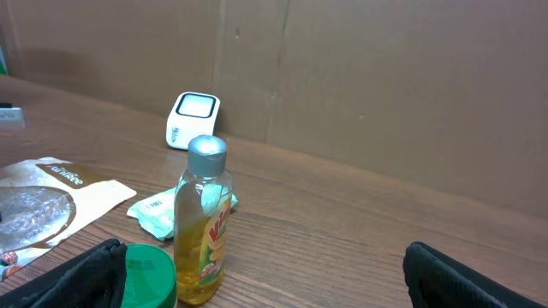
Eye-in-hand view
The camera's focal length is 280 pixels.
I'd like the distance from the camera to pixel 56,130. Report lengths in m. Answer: 0.545 m.
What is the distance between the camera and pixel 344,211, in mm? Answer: 454 mm.
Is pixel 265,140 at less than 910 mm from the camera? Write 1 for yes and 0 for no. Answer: 1
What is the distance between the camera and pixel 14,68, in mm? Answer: 808 mm.
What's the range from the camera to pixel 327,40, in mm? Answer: 545 mm.
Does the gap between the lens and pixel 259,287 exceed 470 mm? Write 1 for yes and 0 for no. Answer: 0
